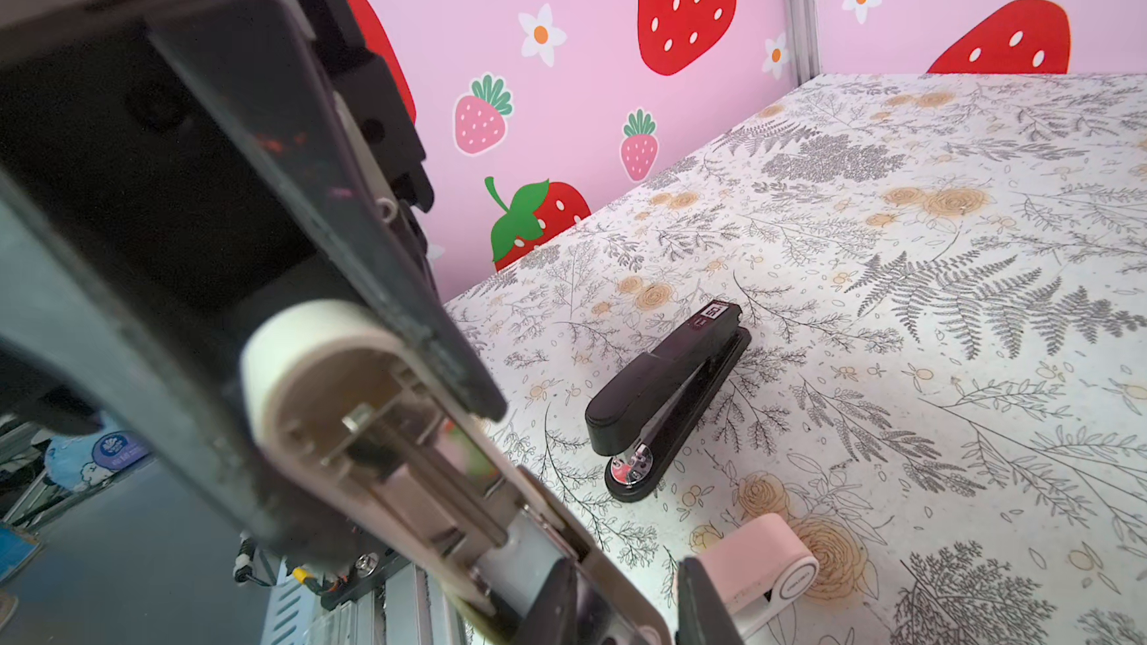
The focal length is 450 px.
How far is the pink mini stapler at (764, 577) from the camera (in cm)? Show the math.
Actual size ≈ 4.0 cm
Endpoints: (734, 531), (785, 607)
Size in pixels = √((785 - 734)² + (607 - 531)²) = 92 px
Distance = focal length × actual size / size in pixels = 450 × 4.0 / 92 = 19.6 cm
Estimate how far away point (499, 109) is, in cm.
58.5
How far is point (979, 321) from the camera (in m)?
0.282
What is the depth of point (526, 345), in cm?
44.9
